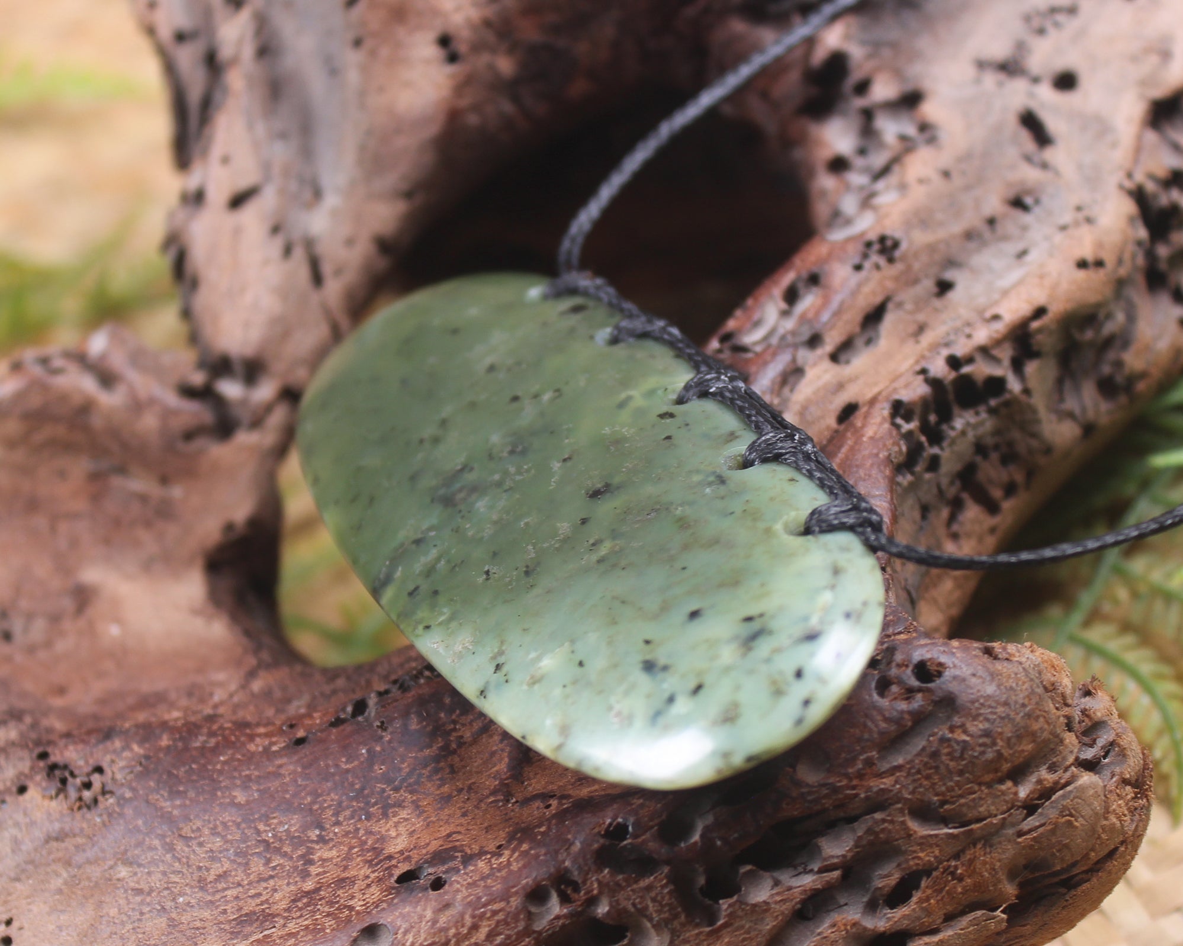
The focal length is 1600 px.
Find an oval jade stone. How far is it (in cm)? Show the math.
Location: (582, 534)
Opposite edges: (341, 346), (823, 719)
Size in the image = √((823 − 341)² + (719 − 346)²) = 609 px
Physical size ≈ 5.6 cm
Distance = focal length × physical size / size in the image = 1600 × 5.6 / 609 = 14.7 cm
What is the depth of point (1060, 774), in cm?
14.4
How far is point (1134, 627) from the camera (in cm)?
19.6
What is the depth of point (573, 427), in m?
0.157
